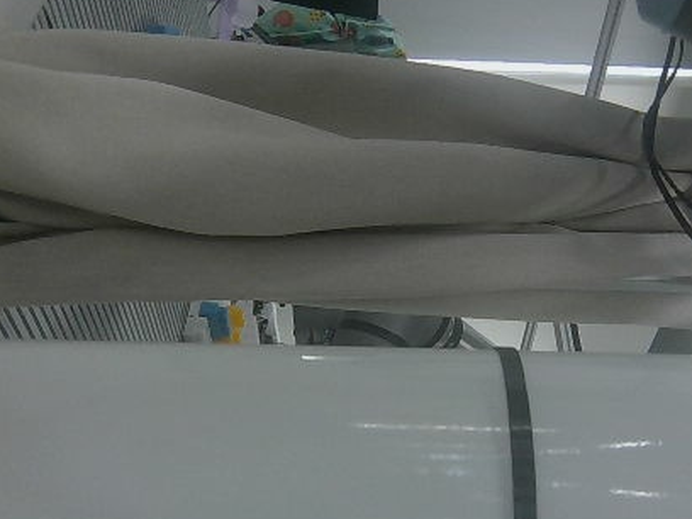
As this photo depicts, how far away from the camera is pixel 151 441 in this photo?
262mm

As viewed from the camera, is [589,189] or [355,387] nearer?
[355,387]

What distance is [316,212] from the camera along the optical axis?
2.025 feet

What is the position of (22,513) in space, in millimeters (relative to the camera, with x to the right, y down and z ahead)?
(-105, 82, 253)

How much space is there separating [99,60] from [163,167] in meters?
0.126

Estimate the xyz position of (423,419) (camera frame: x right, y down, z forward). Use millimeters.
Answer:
(26, 55, 264)

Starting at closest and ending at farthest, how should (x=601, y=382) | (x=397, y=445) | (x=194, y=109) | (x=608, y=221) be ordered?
(x=397, y=445) → (x=601, y=382) → (x=194, y=109) → (x=608, y=221)

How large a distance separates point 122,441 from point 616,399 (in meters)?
0.171

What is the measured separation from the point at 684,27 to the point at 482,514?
0.483 metres

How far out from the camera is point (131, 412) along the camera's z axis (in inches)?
10.61

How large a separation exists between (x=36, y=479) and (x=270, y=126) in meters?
0.423

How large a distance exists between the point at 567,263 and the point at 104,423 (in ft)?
1.467

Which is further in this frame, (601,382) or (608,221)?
(608,221)

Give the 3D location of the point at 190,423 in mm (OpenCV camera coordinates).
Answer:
(-53, 56, 267)

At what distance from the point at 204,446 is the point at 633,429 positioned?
0.145m

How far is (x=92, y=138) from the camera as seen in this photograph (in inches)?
23.23

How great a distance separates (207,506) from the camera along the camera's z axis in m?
0.253

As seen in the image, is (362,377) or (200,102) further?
(200,102)

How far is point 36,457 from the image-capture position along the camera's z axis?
26.0 cm

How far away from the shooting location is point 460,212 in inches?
25.32

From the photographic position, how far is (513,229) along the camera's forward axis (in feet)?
2.187

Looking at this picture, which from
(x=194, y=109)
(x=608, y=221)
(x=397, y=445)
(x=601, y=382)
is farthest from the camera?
(x=608, y=221)

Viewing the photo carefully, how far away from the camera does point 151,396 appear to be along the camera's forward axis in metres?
0.276
